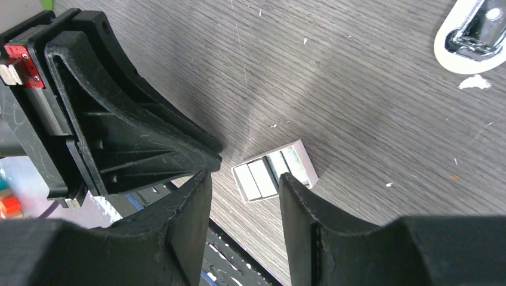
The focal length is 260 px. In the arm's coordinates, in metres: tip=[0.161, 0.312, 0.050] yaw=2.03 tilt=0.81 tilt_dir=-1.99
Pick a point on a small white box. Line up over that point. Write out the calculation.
Small white box: at (292, 153)
Spot straight below the gripper: (269, 162)
Error right in the image ≈ 0.016 m
Error up in the image ≈ 0.009 m
Image right, in the arm's axes = (cos(yaw), sin(yaw)) = (cos(2.03), sin(2.03)) = (-0.443, 0.896)
Image up, in the arm's axes = (-sin(yaw), cos(yaw)) = (-0.896, -0.443)
Move = error right × image right + error up × image up = 0.016 × (-0.443, 0.896) + 0.009 × (-0.896, -0.443) = (-0.015, 0.010) m
Target = tip + move = (0.161, 0.312) + (-0.015, 0.010) = (0.146, 0.322) m
Distance to move = √((-0.015)² + 0.010²) = 0.018 m
Lined up to begin with (within 0.02 m)? 0.018 < 0.02, so yes
